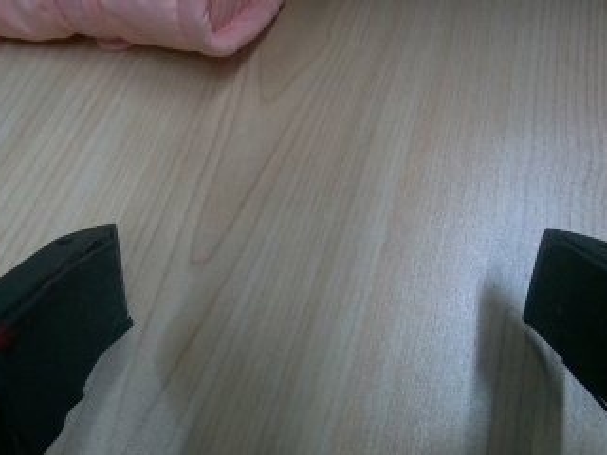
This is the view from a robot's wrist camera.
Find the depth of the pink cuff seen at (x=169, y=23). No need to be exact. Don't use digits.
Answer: One hundred twenty-three millimetres.
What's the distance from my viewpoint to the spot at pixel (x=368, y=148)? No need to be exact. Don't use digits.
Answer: One hundred twenty-four millimetres.
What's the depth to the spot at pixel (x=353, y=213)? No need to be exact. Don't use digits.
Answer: One hundred sixteen millimetres.
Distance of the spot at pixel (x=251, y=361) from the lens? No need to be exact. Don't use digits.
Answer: One hundred millimetres.
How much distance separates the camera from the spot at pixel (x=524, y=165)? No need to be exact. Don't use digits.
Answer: One hundred twenty millimetres.
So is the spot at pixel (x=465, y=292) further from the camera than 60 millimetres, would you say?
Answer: Yes.
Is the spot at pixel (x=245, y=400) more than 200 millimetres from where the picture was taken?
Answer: No.
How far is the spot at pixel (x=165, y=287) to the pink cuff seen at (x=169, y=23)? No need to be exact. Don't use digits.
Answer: Eighty millimetres.
